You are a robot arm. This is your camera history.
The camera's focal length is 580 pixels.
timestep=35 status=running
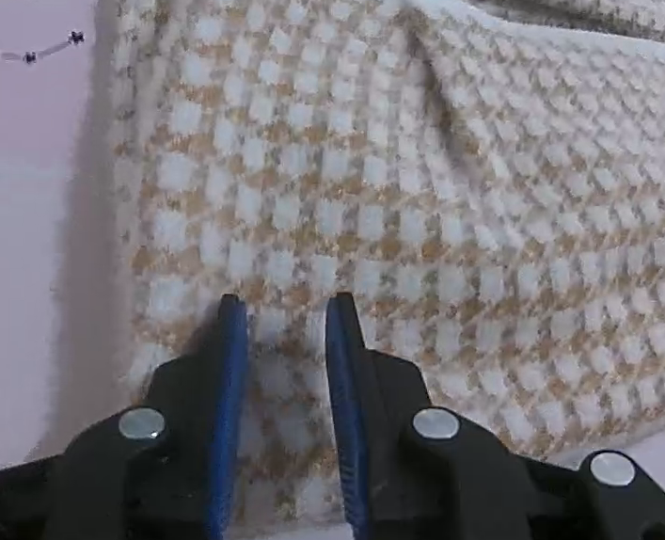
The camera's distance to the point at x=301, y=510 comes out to 10.7cm.
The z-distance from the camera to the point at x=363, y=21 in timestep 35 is 16.9cm.
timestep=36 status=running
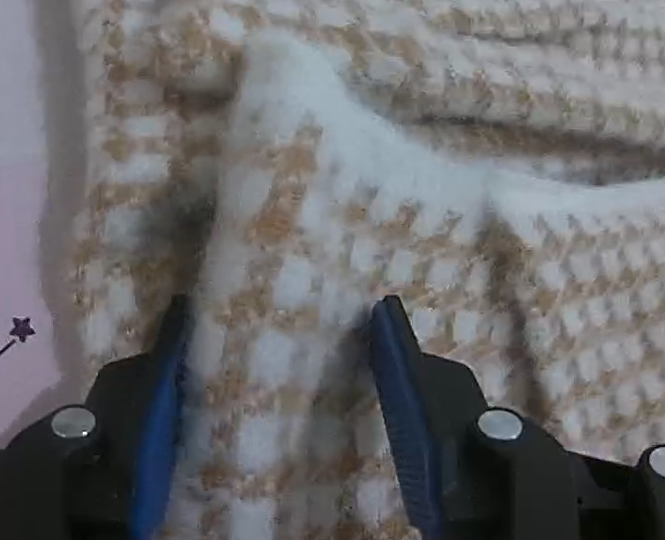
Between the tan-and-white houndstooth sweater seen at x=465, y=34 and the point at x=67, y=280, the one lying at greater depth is the tan-and-white houndstooth sweater seen at x=465, y=34.
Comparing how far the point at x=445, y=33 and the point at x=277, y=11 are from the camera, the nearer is the point at x=277, y=11.
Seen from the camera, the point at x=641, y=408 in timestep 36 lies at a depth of 13.5cm.
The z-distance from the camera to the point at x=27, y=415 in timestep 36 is 10.4cm.
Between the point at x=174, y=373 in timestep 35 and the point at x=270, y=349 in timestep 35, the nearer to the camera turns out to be the point at x=174, y=373 in timestep 35.
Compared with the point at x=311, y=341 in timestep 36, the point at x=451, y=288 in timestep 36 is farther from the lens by 2.0cm.
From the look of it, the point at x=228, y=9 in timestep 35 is 13.5cm from the camera.
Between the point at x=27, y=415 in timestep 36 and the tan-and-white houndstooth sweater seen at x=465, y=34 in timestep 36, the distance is 14.4cm.
